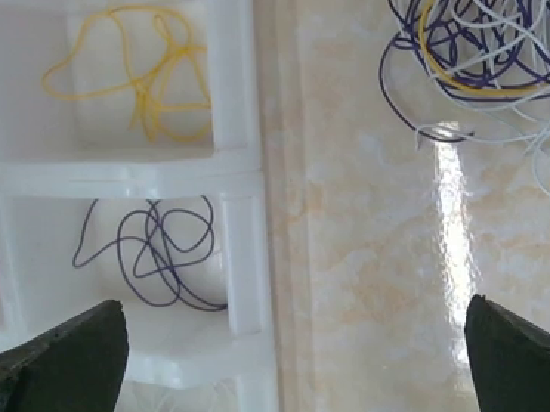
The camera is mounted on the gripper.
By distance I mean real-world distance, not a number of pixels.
How far from pixel (521, 46) is pixel (532, 206)? 10 cm
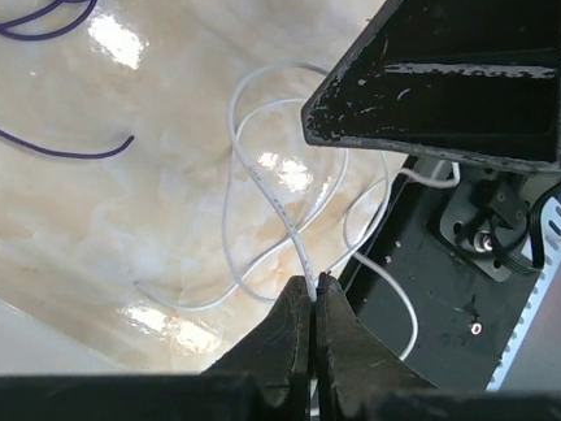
How far from pixel (185, 100) is pixel (244, 233)? 6 cm
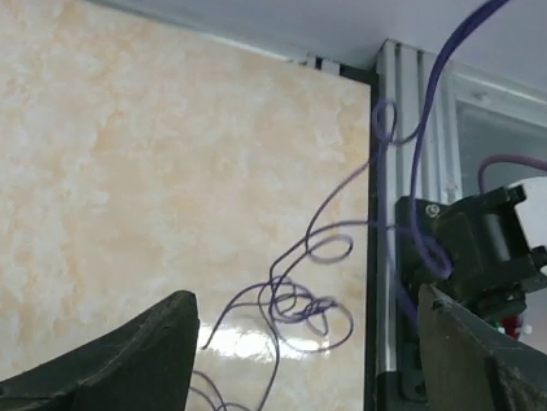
How far from pixel (386, 22) is pixel (507, 122)? 19 cm
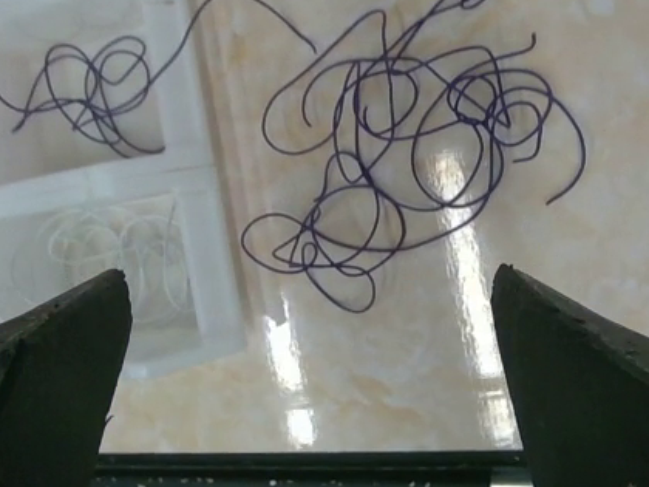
How far from pixel (495, 405) is pixel (240, 31)? 29 cm
